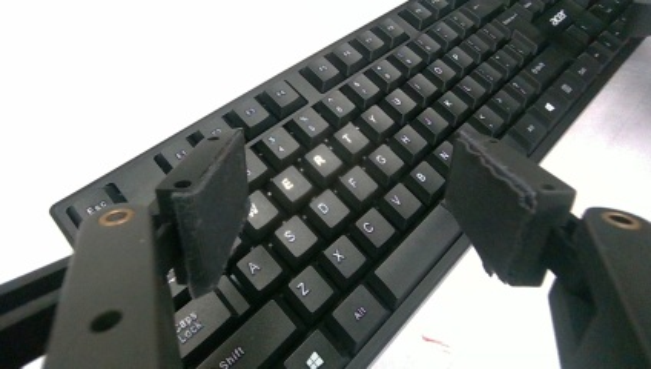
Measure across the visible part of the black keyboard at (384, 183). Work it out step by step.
Physical size: about 13.1 cm
Opposite edges: (311, 56), (439, 279)
Apparent size = sqrt((439 - 311)^2 + (279 - 56)^2) = 257 px
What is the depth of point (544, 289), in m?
0.16
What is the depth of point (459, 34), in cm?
20.8
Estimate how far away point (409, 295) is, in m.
0.14
